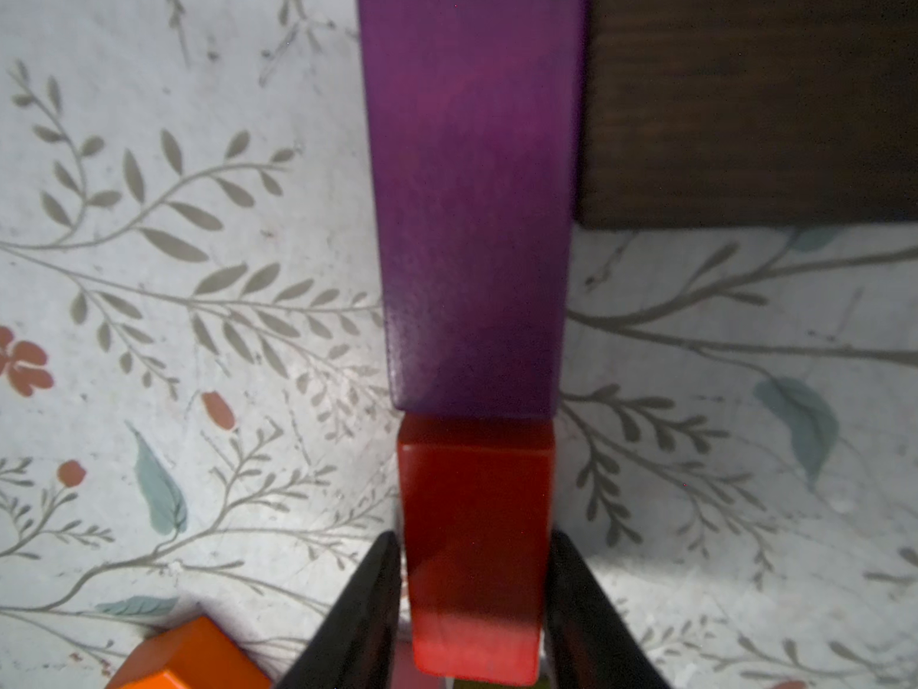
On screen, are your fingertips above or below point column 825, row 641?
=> above
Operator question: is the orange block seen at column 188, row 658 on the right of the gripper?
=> no
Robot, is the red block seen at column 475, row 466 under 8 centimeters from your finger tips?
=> yes
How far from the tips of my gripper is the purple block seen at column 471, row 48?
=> ~3.7 inches
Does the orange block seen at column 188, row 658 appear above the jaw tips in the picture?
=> no
